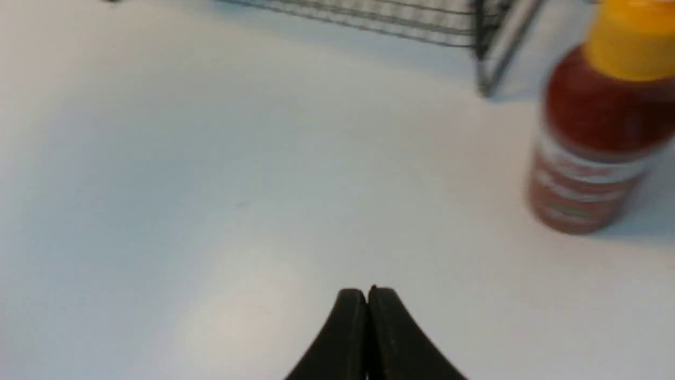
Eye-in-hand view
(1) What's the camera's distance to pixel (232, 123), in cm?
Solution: I'd say 36.7 cm.
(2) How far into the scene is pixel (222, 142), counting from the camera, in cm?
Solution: That's 36.2 cm.
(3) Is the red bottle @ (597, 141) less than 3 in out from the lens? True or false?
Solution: False
